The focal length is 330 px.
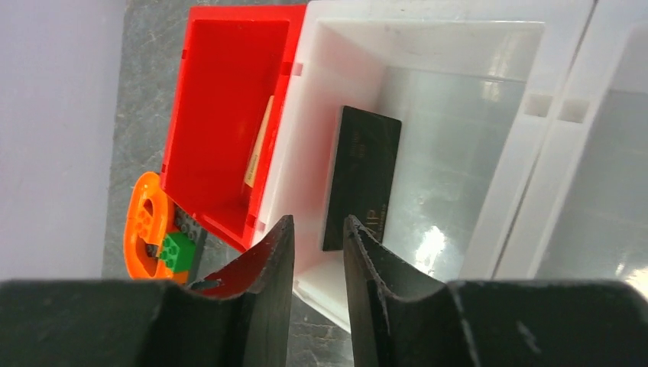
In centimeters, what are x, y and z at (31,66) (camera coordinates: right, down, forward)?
(-43.7, -17.7, 49.3)

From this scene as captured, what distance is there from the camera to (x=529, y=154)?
0.109m

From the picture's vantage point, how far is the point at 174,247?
349 millimetres

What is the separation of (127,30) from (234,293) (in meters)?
0.579

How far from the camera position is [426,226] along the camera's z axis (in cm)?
20.9

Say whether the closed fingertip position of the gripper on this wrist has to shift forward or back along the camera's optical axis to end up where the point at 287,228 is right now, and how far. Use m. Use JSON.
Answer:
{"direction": "back", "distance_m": 0.025}

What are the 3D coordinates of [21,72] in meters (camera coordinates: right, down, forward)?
(-0.446, -0.167, 0.486)

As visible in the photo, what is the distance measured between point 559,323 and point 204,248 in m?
0.371

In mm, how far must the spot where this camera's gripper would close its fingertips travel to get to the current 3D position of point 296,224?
55

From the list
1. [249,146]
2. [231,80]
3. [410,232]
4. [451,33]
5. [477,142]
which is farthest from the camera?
[249,146]

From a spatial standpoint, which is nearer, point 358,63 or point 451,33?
point 451,33

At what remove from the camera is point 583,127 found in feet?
0.330

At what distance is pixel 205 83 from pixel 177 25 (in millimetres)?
212

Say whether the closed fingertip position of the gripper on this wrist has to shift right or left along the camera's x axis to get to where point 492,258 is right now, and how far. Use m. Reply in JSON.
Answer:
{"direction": "right", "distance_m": 0.061}

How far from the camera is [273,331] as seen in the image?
0.258ft

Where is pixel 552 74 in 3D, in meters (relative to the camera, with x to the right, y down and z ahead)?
(0.075, -0.036, 0.106)

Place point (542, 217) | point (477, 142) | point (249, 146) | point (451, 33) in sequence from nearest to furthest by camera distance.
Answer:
point (542, 217), point (451, 33), point (477, 142), point (249, 146)

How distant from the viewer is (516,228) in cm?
11.1

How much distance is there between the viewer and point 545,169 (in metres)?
0.106

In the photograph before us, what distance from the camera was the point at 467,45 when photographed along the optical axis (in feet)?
0.491

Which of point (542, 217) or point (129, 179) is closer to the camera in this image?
point (542, 217)

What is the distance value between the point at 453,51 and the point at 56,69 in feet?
1.996

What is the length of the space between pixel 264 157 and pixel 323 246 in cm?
6.6

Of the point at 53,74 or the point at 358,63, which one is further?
the point at 53,74

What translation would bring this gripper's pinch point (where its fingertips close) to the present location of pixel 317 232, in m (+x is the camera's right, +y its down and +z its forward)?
(-0.002, 0.015, 0.069)

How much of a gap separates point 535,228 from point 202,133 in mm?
239

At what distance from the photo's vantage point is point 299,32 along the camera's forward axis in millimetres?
177
